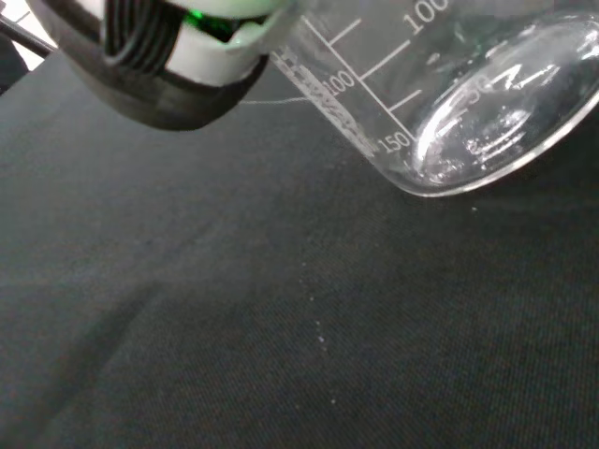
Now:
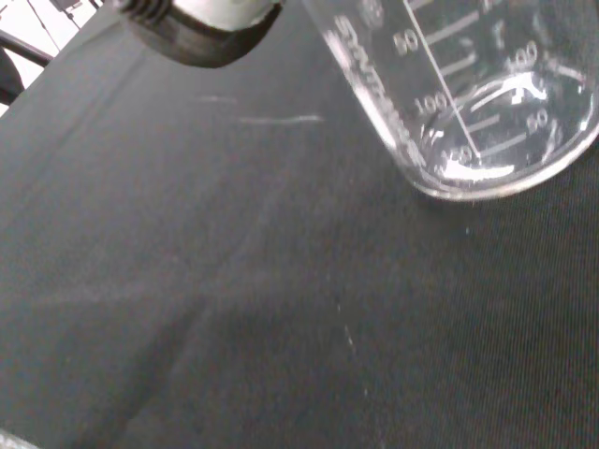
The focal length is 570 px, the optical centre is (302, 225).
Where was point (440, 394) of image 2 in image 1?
[428, 407]
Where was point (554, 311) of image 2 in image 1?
[584, 310]
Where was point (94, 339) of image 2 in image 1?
[32, 325]
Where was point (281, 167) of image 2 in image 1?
[265, 148]
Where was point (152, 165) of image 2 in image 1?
[129, 146]
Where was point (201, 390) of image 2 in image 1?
[137, 389]
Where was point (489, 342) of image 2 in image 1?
[497, 346]
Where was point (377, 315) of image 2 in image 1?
[357, 309]
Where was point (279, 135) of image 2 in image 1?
[268, 115]
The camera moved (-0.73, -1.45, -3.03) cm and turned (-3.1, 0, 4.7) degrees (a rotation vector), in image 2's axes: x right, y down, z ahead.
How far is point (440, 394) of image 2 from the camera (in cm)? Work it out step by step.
Same point in image 1: (428, 407)
Lens distortion: small
Corrected for the turn = (428, 407) rotated by (3.1, 0, -4.7) degrees = (439, 363)
Parallax in y = 363 - 394 = -31 px
Pixels from centre = 363 - 225 = 138 px
Depth = (focal length * move down - pixels from centre * move ahead) / parallax = (570 * (-1.45) - 138 * (-3.03)) / (-31) = (-826.5 - (-418.14)) / (-31) = -408.36 / (-31) = 13.2 cm
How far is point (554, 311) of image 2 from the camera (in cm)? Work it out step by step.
Same point in image 1: (584, 310)
Lens distortion: small
Corrected for the turn = (584, 310) rotated by (3.1, 0, -4.7) degrees = (587, 256)
Parallax in y = 256 - 311 = -55 px
Pixels from centre = 256 - 225 = 31 px
Depth = (focal length * move down - pixels from centre * move ahead) / parallax = (570 * (-1.45) - 31 * (-3.03)) / (-55) = (-826.5 - (-93.93)) / (-55) = -732.57 / (-55) = 13.3 cm
